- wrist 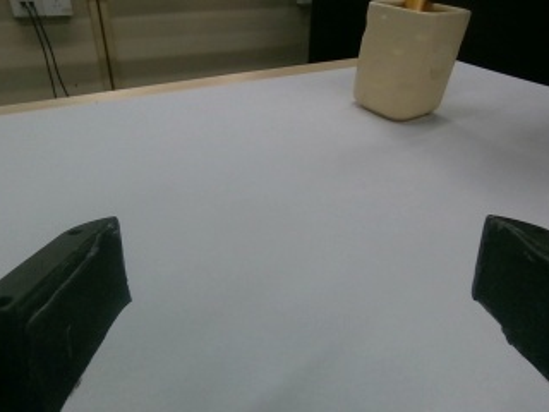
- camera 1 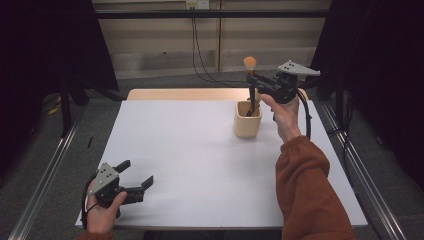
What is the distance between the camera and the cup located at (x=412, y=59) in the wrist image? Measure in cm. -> Looking through the camera, the cup located at (x=412, y=59) in the wrist image is about 36.8 centimeters away.
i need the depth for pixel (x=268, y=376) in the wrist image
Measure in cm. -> The depth at pixel (x=268, y=376) in the wrist image is 16.4 centimeters.
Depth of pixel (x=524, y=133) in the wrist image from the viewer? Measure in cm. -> Measured from the camera, pixel (x=524, y=133) in the wrist image is 41.2 centimeters away.
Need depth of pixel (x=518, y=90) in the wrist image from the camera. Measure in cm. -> Pixel (x=518, y=90) in the wrist image lies at roughly 53.7 centimeters from the camera.
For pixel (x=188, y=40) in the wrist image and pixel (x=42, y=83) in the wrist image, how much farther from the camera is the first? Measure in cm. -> Compared with pixel (x=42, y=83) in the wrist image, pixel (x=188, y=40) in the wrist image is farther from the lens by 23.9 centimeters.
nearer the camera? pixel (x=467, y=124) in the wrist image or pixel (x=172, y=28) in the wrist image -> Of pixel (x=467, y=124) in the wrist image and pixel (x=172, y=28) in the wrist image, nearest the camera position is pixel (x=467, y=124) in the wrist image.
